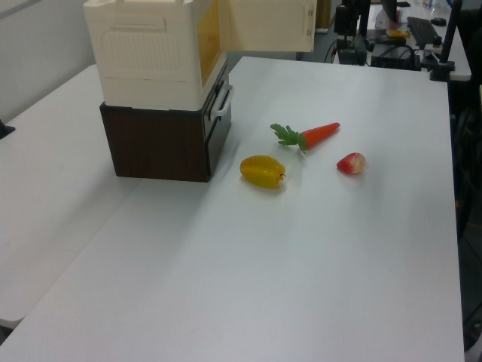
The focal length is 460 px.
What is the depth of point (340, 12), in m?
1.038
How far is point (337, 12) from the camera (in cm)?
104.1
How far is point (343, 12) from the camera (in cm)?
103.6
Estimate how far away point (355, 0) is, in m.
1.079
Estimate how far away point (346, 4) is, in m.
1.052
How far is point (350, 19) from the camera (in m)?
1.068
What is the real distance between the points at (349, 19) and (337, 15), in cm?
4.2
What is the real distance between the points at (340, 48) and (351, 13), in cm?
8.1
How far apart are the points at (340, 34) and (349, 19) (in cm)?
4.0
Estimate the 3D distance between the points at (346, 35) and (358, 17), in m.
0.094
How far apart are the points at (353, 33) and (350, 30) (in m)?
0.011
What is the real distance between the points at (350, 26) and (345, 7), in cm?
13.3
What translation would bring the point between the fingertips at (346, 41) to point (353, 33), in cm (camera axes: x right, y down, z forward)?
2.3, -2.9, 2.5
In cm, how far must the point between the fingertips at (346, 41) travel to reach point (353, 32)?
4.5
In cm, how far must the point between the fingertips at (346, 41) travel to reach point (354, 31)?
4.6
